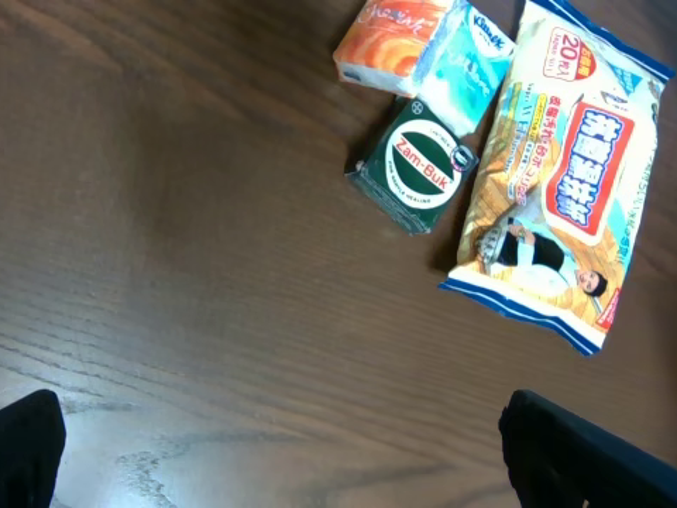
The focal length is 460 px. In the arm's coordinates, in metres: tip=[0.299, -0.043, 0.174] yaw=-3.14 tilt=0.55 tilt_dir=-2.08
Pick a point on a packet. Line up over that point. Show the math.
Packet: pixel (564, 174)
Spot straight below the gripper: (185, 316)
Gap right in the image: about 0.241 m
Gap up in the image: about 0.094 m
Image right, in the arm's axes = (cos(yaw), sin(yaw)) = (cos(-3.14), sin(-3.14)) = (-1.000, -0.002)
Image up, in the arm's axes = (-sin(yaw), cos(yaw)) = (0.002, -1.000)
Move = gap right * image right + gap up * image up = 0.241 * (-1.000, -0.002) + 0.094 * (0.002, -1.000) = (-0.241, -0.094) m
Target = tip + move = (0.299, -0.043) + (-0.241, -0.094) = (0.058, -0.137) m
Length of the move = sqrt((-0.241)^2 + (-0.094)^2) = 0.259 m
Lined up to begin with (within 0.02 m)? 0.259 >= 0.02, so no
